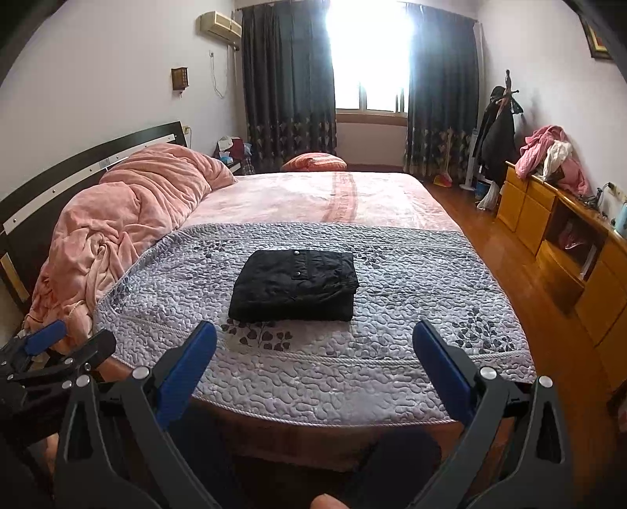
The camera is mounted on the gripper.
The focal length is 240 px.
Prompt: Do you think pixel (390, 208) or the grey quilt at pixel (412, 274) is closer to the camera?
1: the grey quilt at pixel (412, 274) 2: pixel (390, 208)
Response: 1

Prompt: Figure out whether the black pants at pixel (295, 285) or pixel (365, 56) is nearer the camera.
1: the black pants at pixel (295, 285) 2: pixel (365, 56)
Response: 1

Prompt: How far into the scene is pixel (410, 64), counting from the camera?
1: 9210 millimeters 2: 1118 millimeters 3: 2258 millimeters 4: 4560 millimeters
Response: 3

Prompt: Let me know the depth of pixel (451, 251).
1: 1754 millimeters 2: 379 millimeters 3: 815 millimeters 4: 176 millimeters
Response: 3

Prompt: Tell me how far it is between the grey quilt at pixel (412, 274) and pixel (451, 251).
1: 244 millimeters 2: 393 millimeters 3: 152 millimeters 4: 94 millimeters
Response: 1

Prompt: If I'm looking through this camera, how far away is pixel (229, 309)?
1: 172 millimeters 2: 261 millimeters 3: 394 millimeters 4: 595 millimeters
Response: 4

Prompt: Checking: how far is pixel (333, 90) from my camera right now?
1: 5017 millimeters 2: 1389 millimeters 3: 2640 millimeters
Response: 3

